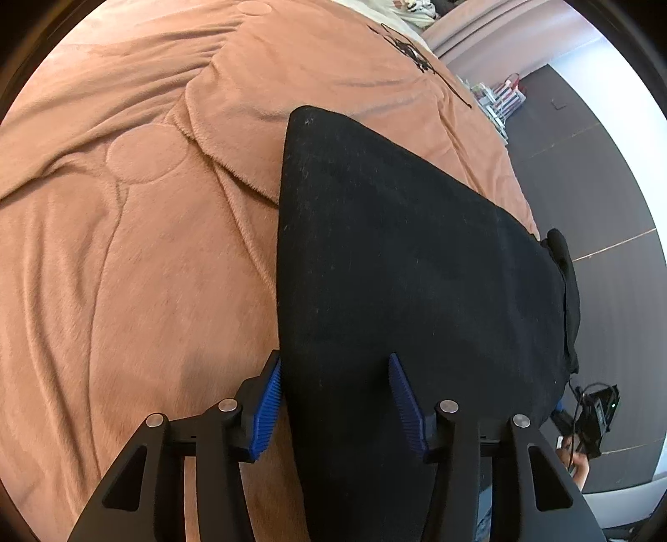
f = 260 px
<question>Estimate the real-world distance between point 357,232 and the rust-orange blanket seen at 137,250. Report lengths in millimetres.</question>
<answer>Best guess: 114 mm.</answer>
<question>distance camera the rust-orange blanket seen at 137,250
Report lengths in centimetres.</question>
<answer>That's 9.0 cm.</answer>
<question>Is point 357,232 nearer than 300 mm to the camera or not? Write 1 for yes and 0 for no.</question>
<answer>1</answer>
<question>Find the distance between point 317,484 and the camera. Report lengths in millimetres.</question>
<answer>The camera is 92 mm from point 317,484.</answer>
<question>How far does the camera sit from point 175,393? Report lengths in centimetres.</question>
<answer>8.4 cm or so.</answer>
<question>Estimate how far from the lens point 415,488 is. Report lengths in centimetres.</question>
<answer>Close to 10.7 cm.</answer>
